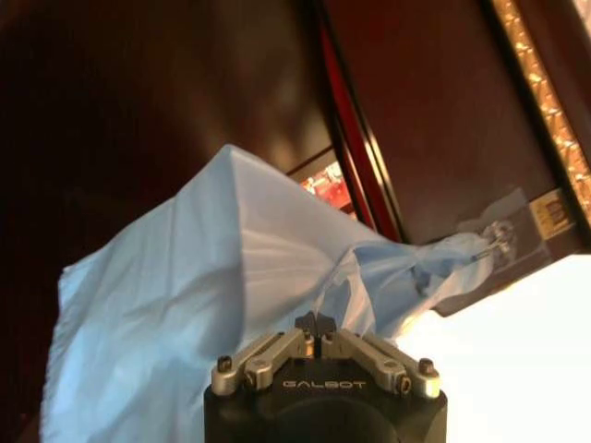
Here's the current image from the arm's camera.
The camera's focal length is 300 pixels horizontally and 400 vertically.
**Question:** How far is point (147, 336) to point (27, 65)? In cm, please. A rough figure will do.
**Answer:** 32 centimetres

**Question:** What distance separates point (402, 177) from point (150, 359)? In cm, please. A rough figure will do.
**Answer:** 27 centimetres

**Question:** If I drew a straight line from point (141, 348) to point (398, 187), how long would it be? In cm, please. A rough figure will do.
**Answer:** 27 centimetres

**Question:** Could you estimate how far point (150, 359) is from the camera? In cm, please. A rough figure will do.
**Answer:** 29 centimetres

**Question:** From where the camera sits, does point (27, 65) lie nearer than point (398, 187)? (Y/N)
**Answer:** N

**Question:** Who's farther from the camera here, point (141, 348) or point (541, 101)?
**Answer:** Point (141, 348)

**Question:** the depth at point (402, 177)? In cm, please. A rough figure will do.
**Answer:** 27 centimetres

**Question:** If I'm looking through this camera, how far away is point (147, 336)? In cm, please. A rough figure will do.
**Answer:** 30 centimetres

